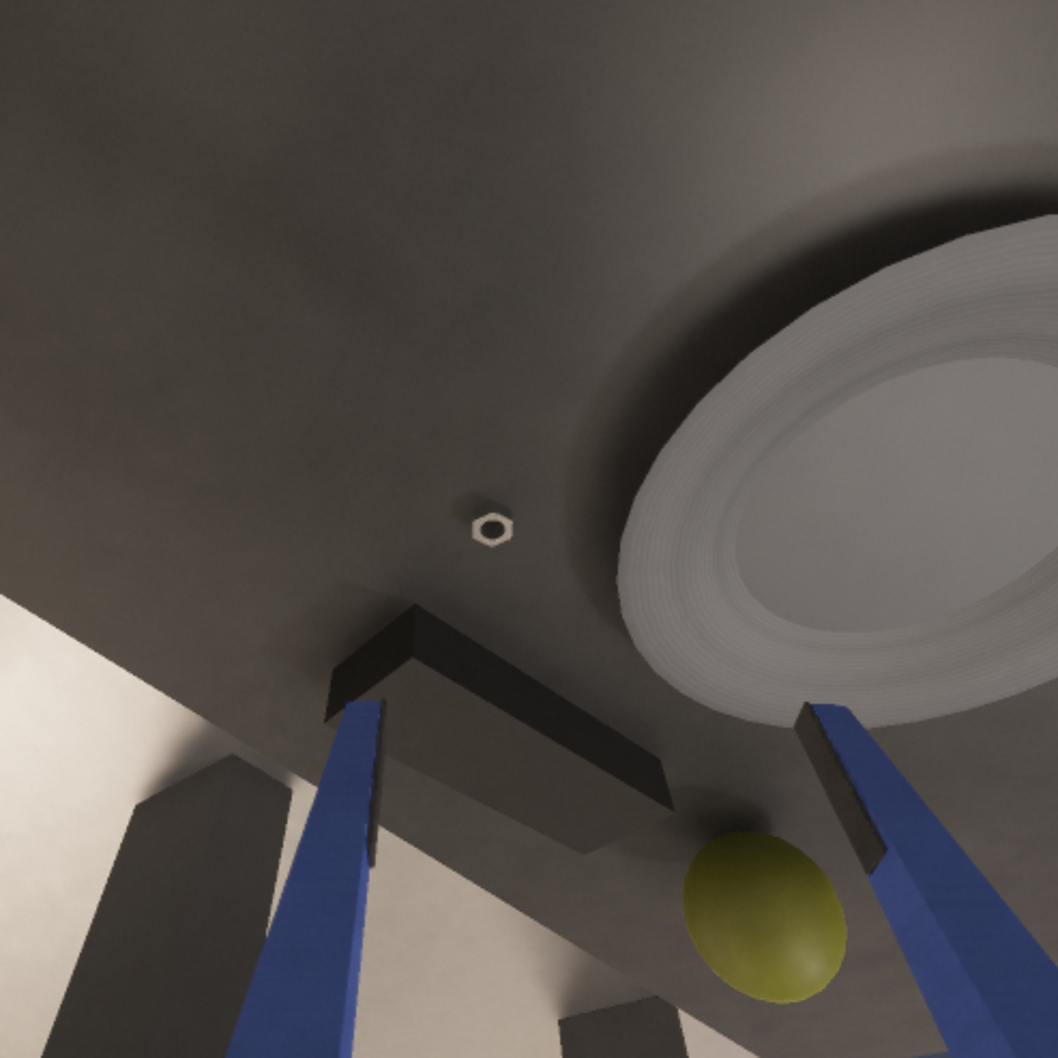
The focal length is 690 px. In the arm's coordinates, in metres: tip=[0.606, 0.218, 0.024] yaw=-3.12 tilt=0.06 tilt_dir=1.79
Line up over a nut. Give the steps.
Nut: pixel (496, 531)
Where the gripper would land: (543, 474)
Error right in the image: about -0.014 m
Error up in the image: about -0.021 m
Image right, in the arm's axes = (cos(yaw), sin(yaw)) = (cos(-3.12), sin(-3.12)) = (-1.000, -0.022)
Image up, in the arm's axes = (-sin(yaw), cos(yaw)) = (0.022, -1.000)
Move = error right * image right + error up * image up = -0.014 * (-1.000, -0.022) + (-0.021) * (0.022, -1.000) = (0.014, 0.021) m
New position = tip + move = (0.606, 0.218) + (0.014, 0.021) = (0.620, 0.239) m
Length of the move = sqrt(0.014^2 + 0.021^2) = 0.025 m
Already lined up (within 0.02 m)? 0.025 >= 0.02, so no
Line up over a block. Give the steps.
Block: pixel (501, 735)
Where the gripper would land: (543, 474)
Error right in the image: about -0.011 m
Error up in the image: about -0.104 m
Image right, in the arm's axes = (cos(yaw), sin(yaw)) = (cos(-3.12), sin(-3.12)) = (-1.000, -0.022)
Image up, in the arm's axes = (-sin(yaw), cos(yaw)) = (0.022, -1.000)
Move = error right * image right + error up * image up = -0.011 * (-1.000, -0.022) + (-0.104) * (0.022, -1.000) = (0.009, 0.104) m
New position = tip + move = (0.606, 0.218) + (0.009, 0.104) = (0.615, 0.322) m
Length of the move = sqrt(0.009^2 + 0.104^2) = 0.104 m
Already lined up (within 0.02 m)? 0.104 >= 0.02, so no
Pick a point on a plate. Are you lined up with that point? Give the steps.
Plate: pixel (938, 479)
Where the gripper would land: (543, 474)
Error right in the image: about 0.124 m
Error up in the image: about -0.001 m
Image right, in the arm's axes = (cos(yaw), sin(yaw)) = (cos(-3.12), sin(-3.12)) = (-1.000, -0.022)
Image up, in the arm's axes = (-sin(yaw), cos(yaw)) = (0.022, -1.000)
Move = error right * image right + error up * image up = 0.124 * (-1.000, -0.022) + (-0.001) * (0.022, -1.000) = (-0.124, -0.002) m
New position = tip + move = (0.606, 0.218) + (-0.124, -0.002) = (0.482, 0.216) m
Length of the move = sqrt((-0.124)^2 + (-0.002)^2) = 0.124 m
Lined up (within 0.02 m)? 0.124 >= 0.02, so no
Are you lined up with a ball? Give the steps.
Ball: pixel (765, 917)
Where the gripper would land: (543, 474)
Error right in the image: about 0.109 m
Error up in the image: about -0.205 m
Image right, in the arm's axes = (cos(yaw), sin(yaw)) = (cos(-3.12), sin(-3.12)) = (-1.000, -0.022)
Image up, in the arm's axes = (-sin(yaw), cos(yaw)) = (0.022, -1.000)
Move = error right * image right + error up * image up = 0.109 * (-1.000, -0.022) + (-0.205) * (0.022, -1.000) = (-0.114, 0.203) m
New position = tip + move = (0.606, 0.218) + (-0.114, 0.203) = (0.492, 0.421) m
Length of the move = sqrt((-0.114)^2 + 0.203^2) = 0.233 m
Lined up (within 0.02 m)? 0.233 >= 0.02, so no
